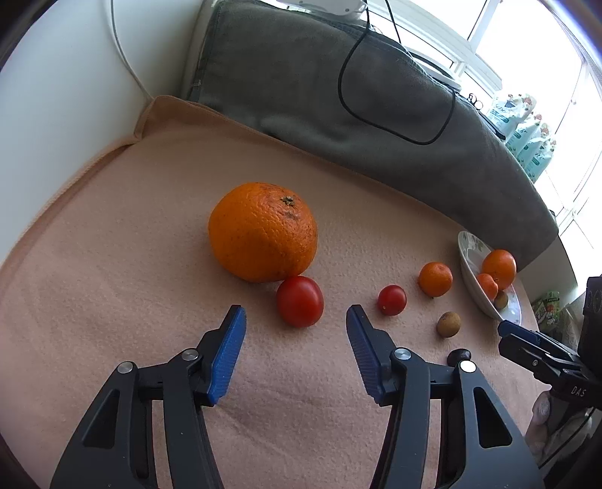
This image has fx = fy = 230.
Query: Check whether the distance from the camera to the red tomato @ <299, 301> exceeds 90 millimetres.
Result: Yes
Query: the depth at the large orange @ <262, 231>?
Result: About 125 millimetres
Query: How far is the spot at pixel <472, 338> from me, looking through this camera?
Result: About 193 millimetres
Query: At what distance from the camera does the spot at pixel <382, 318> appear?
Result: About 173 millimetres
Query: Find the depth of the spot at pixel <139, 307>.
Result: About 110 millimetres
Query: Along the viewing direction, how far away is the spot at pixel <338, 339>?
Result: About 147 millimetres
Query: Checking: how far is the spot at pixel <420, 74> from my camera right now?
Result: About 192 millimetres
Query: Which is farther away in this picture, the spot at pixel <364, 428> or the spot at pixel <335, 114>?
Result: The spot at pixel <335, 114>
